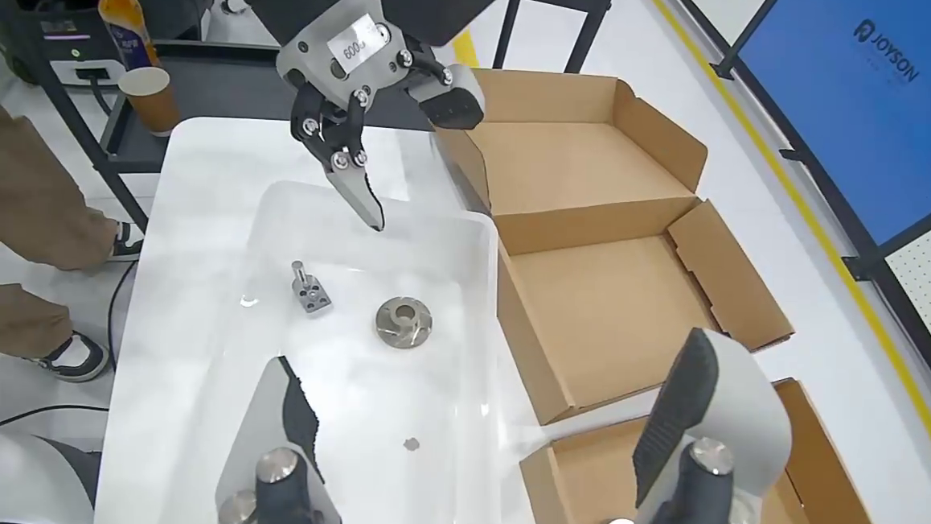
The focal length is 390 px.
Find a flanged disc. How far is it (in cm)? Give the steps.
Location: (402, 322)
Edges: (375, 323), (432, 323)
Size in the image = 432 − 375 = 57 px
True size ≈ 5.3 cm
Depth = focal length × true size / size in the image = 390 × 5.3 / 57 = 36.3 cm
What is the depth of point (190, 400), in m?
0.304
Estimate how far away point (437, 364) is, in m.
0.374
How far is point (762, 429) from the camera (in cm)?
7.8
